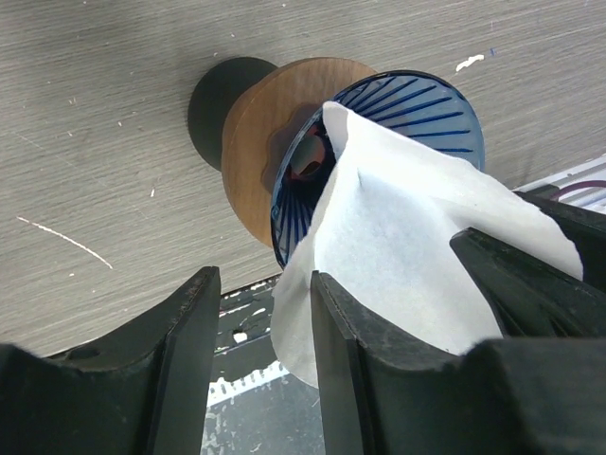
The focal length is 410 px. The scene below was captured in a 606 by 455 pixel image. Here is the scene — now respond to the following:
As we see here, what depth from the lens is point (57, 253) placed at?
0.996 feet

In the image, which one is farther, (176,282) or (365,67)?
(176,282)

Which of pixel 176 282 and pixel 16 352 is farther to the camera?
pixel 176 282

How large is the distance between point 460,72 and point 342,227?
1.009 ft

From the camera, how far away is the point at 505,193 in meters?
0.15

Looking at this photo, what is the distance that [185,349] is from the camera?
0.09 meters

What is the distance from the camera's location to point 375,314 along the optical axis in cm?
10.1

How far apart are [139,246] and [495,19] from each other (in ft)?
1.23

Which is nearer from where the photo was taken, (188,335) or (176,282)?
(188,335)

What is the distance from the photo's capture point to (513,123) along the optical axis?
446 millimetres

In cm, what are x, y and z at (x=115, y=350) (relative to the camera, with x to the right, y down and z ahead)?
(-3.4, 2.2, 7.1)

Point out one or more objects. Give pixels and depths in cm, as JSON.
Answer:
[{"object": "wooden collar", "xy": [265, 133], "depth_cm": 18.4}, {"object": "white paper coffee filter", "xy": [398, 227], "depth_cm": 15.6}, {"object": "blue ribbed dripper", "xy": [426, 114], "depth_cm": 16.8}]

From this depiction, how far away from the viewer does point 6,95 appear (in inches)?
9.85

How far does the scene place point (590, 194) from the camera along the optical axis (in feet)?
1.74

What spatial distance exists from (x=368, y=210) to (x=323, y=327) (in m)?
0.06

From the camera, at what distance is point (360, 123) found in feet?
0.46

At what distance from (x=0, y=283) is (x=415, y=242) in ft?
1.02

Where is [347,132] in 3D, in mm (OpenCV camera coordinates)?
(15, -32, 140)
